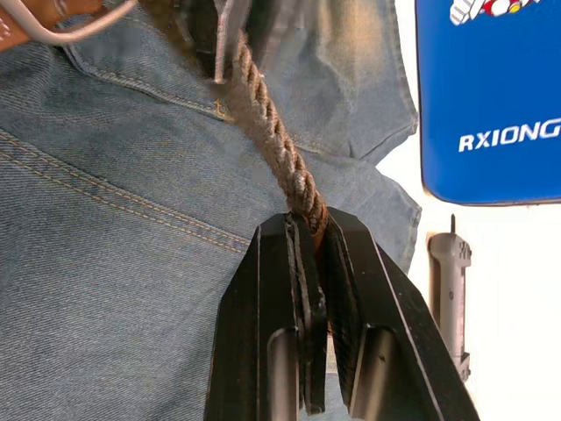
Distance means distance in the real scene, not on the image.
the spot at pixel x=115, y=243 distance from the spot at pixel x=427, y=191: 40.7 cm.
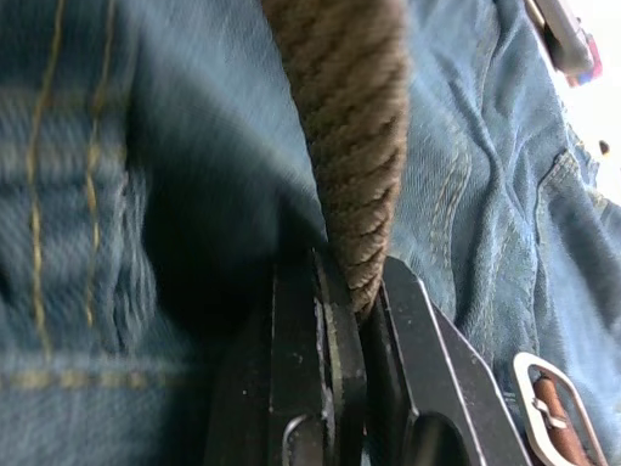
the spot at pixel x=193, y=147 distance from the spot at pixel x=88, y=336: 3.4 cm.
